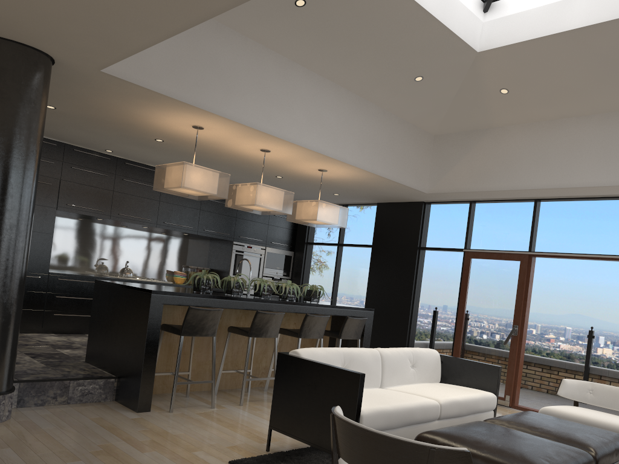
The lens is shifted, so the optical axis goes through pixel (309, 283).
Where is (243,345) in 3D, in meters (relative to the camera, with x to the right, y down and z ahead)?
(-0.75, 0.71, 6.10)

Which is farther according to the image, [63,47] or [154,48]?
[154,48]

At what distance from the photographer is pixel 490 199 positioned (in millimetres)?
7372

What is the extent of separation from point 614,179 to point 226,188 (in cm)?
417

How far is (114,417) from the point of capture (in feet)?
14.4

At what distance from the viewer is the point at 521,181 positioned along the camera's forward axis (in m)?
6.51

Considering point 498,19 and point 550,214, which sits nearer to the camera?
point 498,19

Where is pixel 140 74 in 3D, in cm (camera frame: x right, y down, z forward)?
(-139, -172, 438)

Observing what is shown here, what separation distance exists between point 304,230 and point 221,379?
4.52 meters

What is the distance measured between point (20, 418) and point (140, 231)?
4855mm

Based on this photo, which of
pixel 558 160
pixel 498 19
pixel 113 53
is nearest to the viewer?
pixel 113 53

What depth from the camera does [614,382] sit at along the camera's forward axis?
7780mm

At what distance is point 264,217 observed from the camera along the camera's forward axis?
9411mm

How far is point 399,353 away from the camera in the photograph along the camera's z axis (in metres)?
4.76

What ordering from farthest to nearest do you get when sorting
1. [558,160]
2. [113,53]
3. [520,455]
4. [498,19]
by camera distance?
[558,160], [498,19], [113,53], [520,455]

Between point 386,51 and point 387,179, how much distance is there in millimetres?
1706

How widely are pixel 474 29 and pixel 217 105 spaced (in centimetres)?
279

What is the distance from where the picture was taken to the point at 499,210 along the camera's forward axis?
7328 mm

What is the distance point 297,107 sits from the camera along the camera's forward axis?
18.4ft

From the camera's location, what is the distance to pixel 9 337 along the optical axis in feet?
12.9

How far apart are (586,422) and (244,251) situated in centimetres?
603

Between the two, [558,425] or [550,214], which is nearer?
[558,425]

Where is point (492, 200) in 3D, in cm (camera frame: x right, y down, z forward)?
(252, -113, 735)
